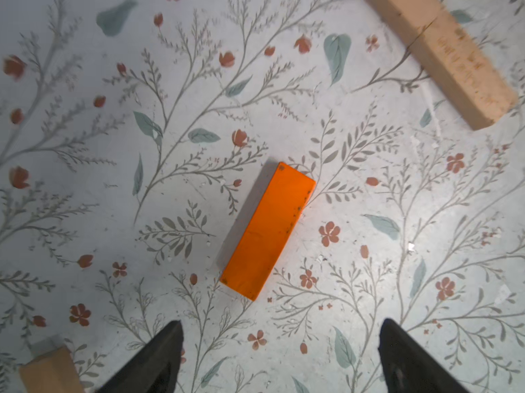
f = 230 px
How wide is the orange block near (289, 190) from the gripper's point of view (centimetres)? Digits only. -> 2.8
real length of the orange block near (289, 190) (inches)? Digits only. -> 3.4
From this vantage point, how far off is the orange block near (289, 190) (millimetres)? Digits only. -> 153
